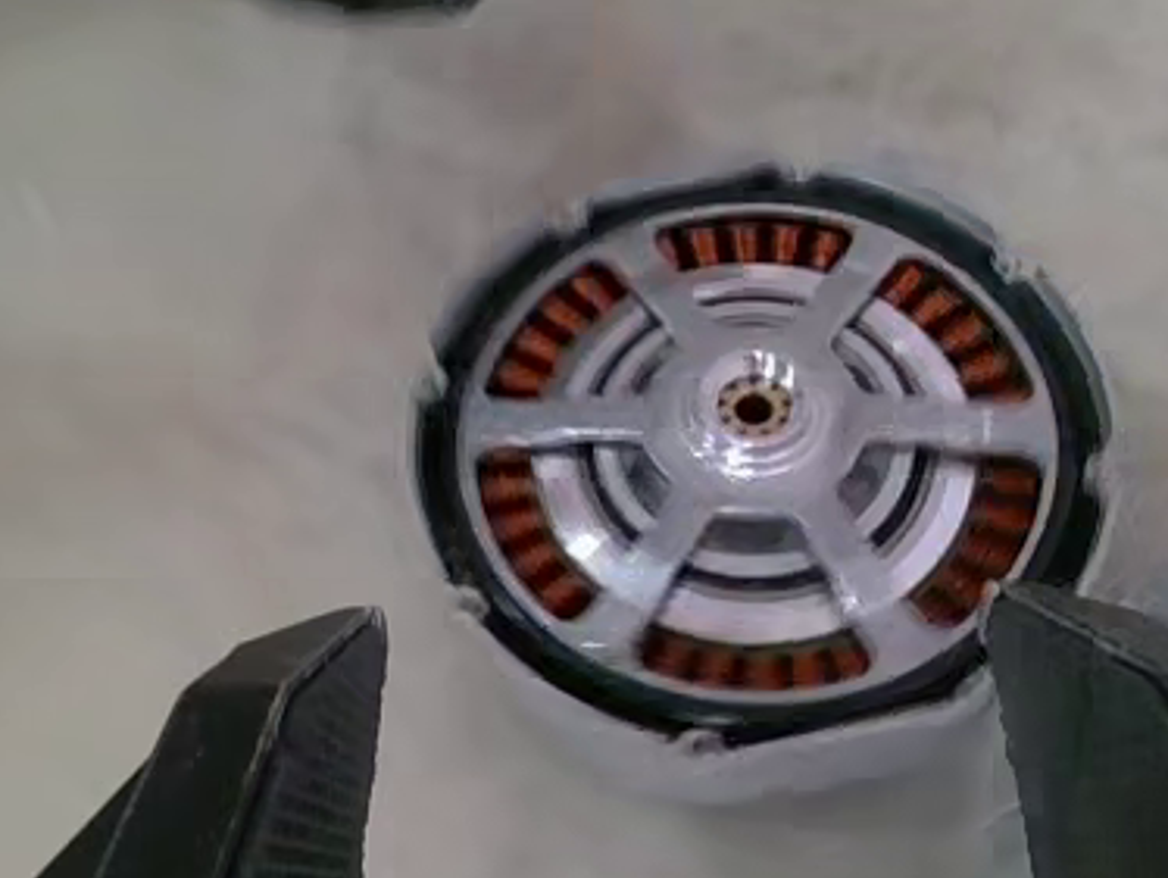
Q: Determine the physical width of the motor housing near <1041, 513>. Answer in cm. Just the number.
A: 9.5
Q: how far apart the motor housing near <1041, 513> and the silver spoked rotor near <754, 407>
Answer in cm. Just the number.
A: 4.2
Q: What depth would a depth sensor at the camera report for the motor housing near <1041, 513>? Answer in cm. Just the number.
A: 16.2
